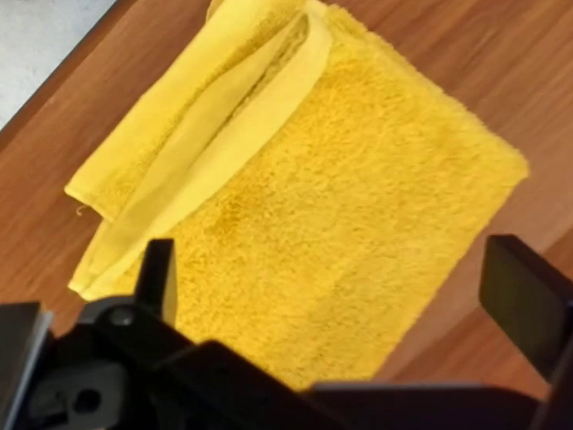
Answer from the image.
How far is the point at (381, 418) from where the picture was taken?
8.9 centimeters
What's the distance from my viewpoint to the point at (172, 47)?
26.1 centimeters
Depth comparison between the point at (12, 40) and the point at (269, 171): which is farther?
the point at (12, 40)
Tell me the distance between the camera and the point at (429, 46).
27.9 centimeters
